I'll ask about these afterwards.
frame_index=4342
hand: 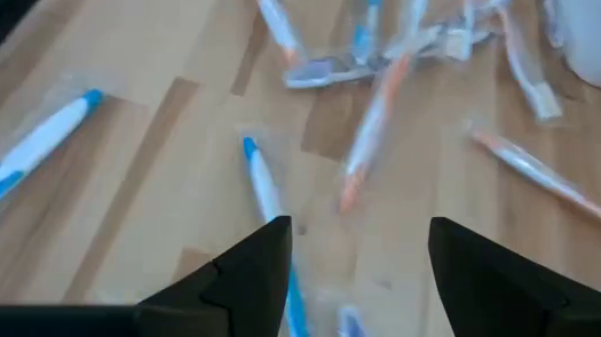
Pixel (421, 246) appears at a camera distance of 213 millimeters.
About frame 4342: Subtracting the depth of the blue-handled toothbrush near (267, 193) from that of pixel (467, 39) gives 48 millimeters.
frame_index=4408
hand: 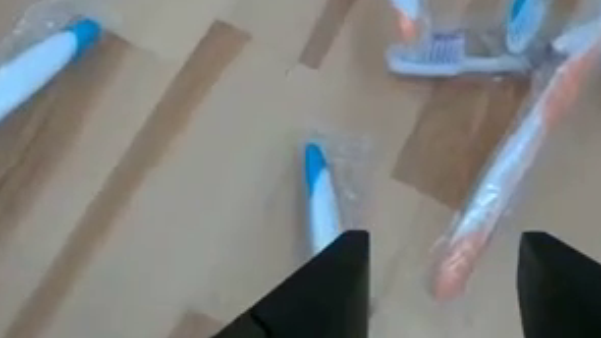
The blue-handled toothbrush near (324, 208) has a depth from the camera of 231 millimeters.
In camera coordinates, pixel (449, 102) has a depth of 263 millimeters.
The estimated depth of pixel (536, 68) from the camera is 262 millimeters.
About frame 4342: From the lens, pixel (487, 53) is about 292 millimeters away.
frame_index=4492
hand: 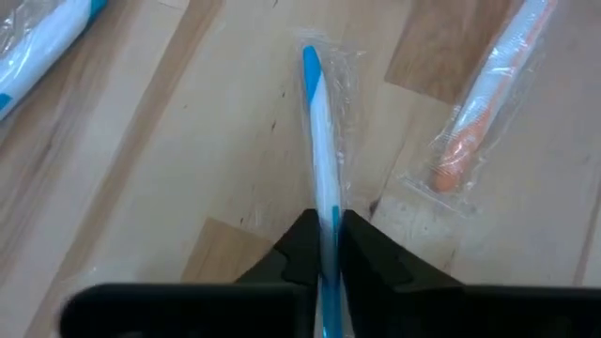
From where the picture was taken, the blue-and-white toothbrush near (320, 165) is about 108 millimeters away.
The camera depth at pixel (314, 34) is 120 millimeters.
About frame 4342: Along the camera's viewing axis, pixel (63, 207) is 194 millimeters out.
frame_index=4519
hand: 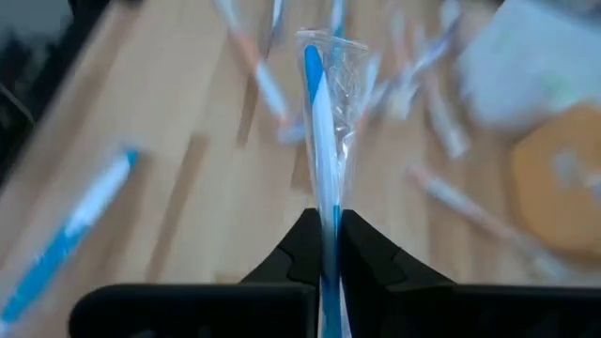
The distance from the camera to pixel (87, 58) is 240 millimeters.
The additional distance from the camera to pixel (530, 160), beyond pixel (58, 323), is 138 millimeters.
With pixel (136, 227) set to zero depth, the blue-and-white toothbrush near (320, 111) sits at -103 millimeters.
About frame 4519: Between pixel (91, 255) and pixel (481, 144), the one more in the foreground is pixel (91, 255).
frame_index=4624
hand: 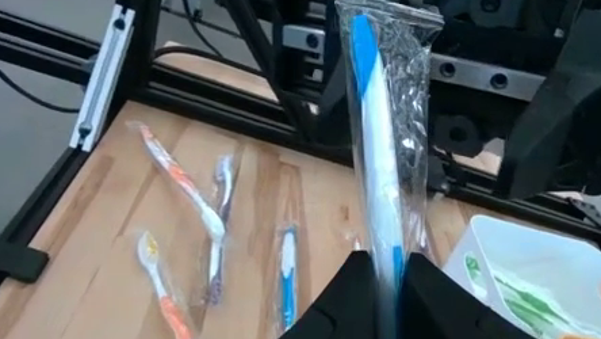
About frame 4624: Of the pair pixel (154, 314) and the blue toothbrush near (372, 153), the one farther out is pixel (154, 314).
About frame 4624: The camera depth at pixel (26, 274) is 331 millimeters.
